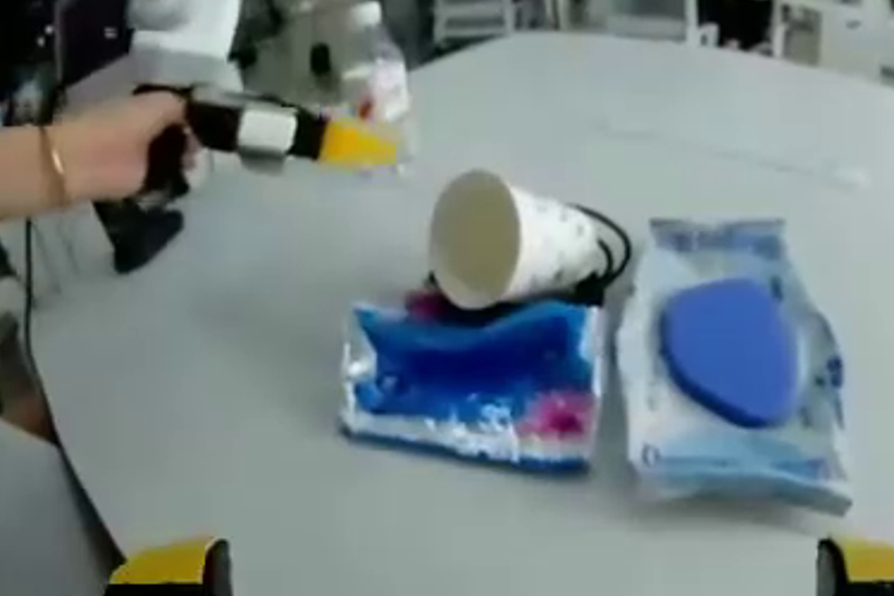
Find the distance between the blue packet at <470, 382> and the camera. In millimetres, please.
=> approx. 254 millimetres
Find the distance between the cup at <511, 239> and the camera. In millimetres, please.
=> approx. 243 millimetres
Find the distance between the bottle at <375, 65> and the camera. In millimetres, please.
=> approx. 401 millimetres
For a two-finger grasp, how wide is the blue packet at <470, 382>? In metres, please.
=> approx. 0.07 metres
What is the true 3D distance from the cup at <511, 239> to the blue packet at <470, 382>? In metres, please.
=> approx. 0.07 metres
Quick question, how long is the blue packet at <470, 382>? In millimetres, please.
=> approx. 131 millimetres
